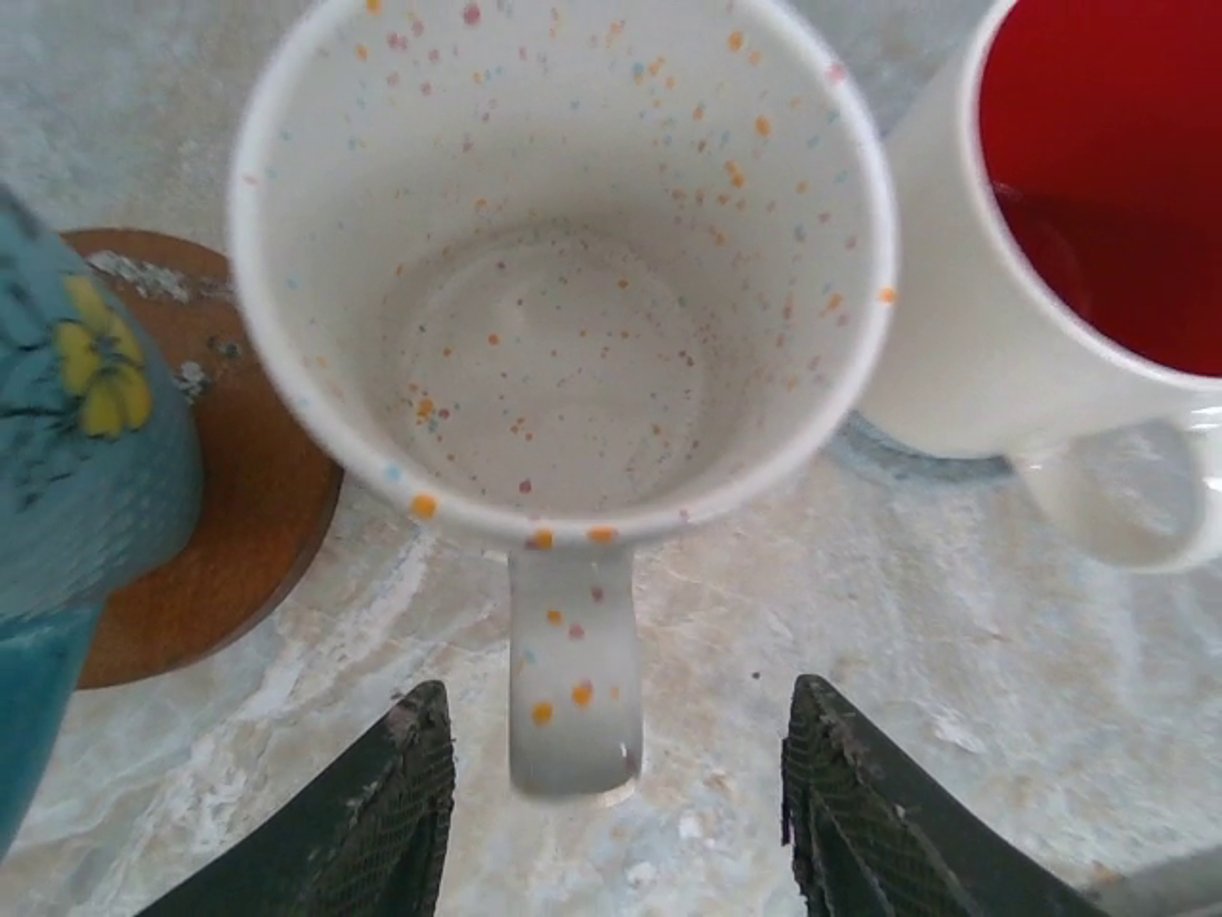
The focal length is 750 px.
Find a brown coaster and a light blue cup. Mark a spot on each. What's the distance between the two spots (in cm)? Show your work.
Brown coaster: pixel (270, 482), depth ~ 17.6 cm
Light blue cup: pixel (100, 447), depth ~ 10.7 cm
Difference across the image ~ 0.9 cm
Depth difference = 17.6 - 10.7 = 6.9 cm
Distance = sqrt(difference across the image**2 + depth difference**2) = sqrt(0.9**2 + 6.9**2) = 7.0 cm
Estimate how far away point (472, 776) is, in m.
0.181
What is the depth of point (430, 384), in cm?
16.8
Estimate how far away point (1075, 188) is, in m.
0.184
